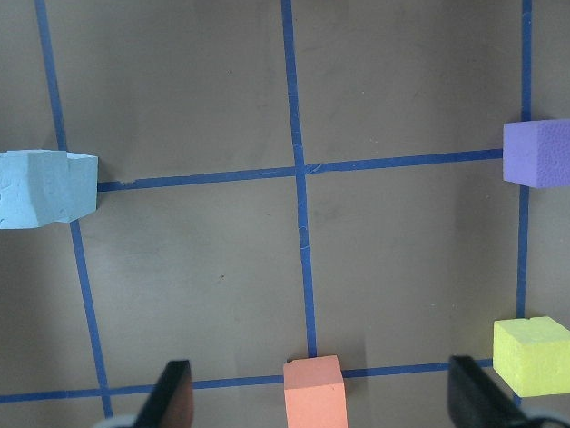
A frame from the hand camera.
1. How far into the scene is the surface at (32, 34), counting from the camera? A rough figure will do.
Looks like 16 inches.
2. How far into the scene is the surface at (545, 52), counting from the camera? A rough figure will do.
Looks like 17 inches.
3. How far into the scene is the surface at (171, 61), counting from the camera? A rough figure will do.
Looks like 17 inches.
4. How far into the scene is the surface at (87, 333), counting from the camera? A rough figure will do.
Looks like 19 inches.
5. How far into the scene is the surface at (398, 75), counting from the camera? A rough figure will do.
Looks like 17 inches.
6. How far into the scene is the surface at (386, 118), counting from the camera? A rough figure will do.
Looks like 17 inches.
